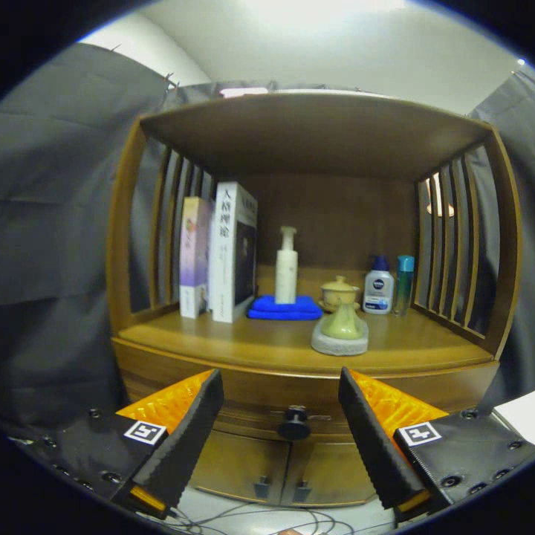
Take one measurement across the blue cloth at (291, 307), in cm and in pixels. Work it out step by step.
Real size ≈ 12.4 cm
Opposite edges: (250, 307), (319, 308)
Size in pixels = √((319 − 250)² + (308 − 307)²) = 69 px
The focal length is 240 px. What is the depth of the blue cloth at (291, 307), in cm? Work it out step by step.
Distance = focal length × real size / size in pixels = 240 × 12.4 / 69 = 43.1 cm
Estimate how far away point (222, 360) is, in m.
0.257
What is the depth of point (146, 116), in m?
0.250
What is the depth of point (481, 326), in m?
0.296
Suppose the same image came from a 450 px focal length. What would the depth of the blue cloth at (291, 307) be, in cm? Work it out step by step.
Distance = focal length × real size / size in pixels = 450 × 12.4 / 69 = 80.9 cm
